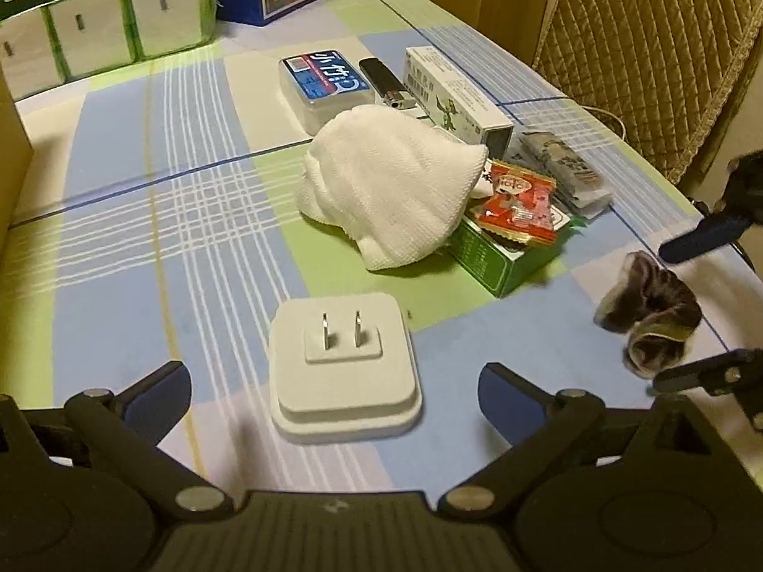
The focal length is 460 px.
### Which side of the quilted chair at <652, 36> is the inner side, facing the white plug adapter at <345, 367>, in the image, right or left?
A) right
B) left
B

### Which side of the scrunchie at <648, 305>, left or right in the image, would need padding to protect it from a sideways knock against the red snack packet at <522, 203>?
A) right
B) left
B

